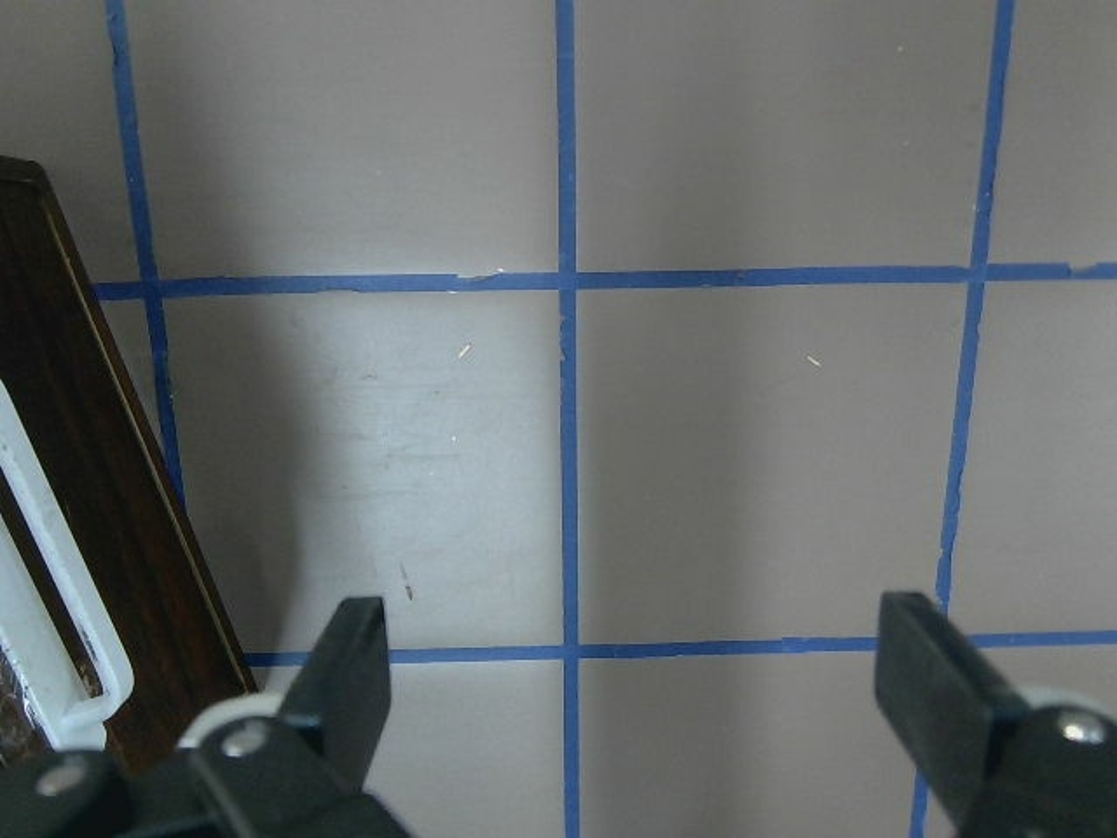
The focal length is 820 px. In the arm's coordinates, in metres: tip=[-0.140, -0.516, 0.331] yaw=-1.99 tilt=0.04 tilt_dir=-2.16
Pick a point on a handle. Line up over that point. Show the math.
Handle: pixel (72, 716)
Where the gripper would land: (580, 364)
Gap right in the picture ≈ -0.221 m
Gap up in the picture ≈ -0.121 m
Picture right, in the arm's axes = (cos(yaw), sin(yaw)) = (cos(-1.99), sin(-1.99)) = (-0.407, -0.913)
Picture up, in the arm's axes = (-sin(yaw), cos(yaw)) = (0.913, -0.407)
Move = gap right × picture right + gap up × picture up = -0.221 × (-0.407, -0.913) + (-0.121) × (0.913, -0.407) = (-0.021, 0.251) m
Goal = tip + move = (-0.140, -0.516) + (-0.021, 0.251) = (-0.161, -0.265) m
Length of the move = √((-0.021)² + 0.251²) = 0.252 m
Lined up to begin with (within 0.02 m)? 0.252 ≥ 0.02, so no
